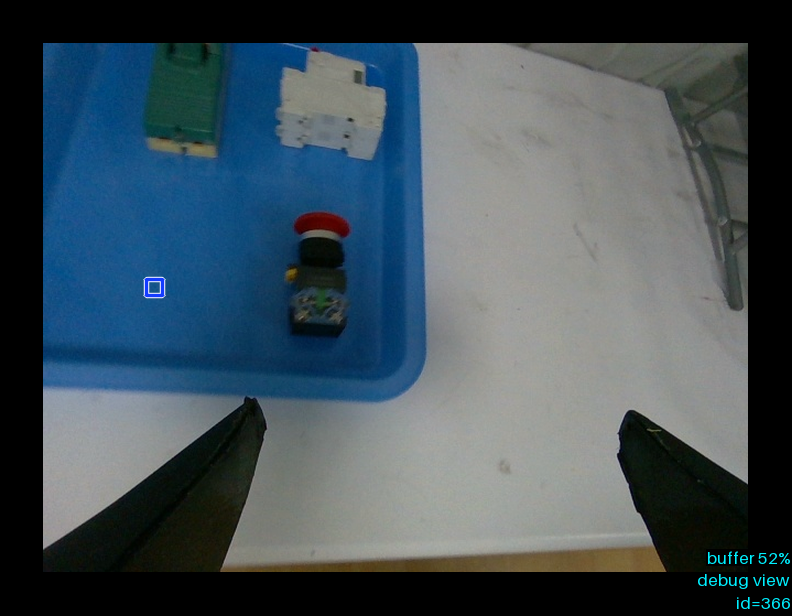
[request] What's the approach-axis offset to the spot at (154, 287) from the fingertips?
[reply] 0.170 m
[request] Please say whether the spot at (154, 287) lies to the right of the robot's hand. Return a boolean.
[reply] false
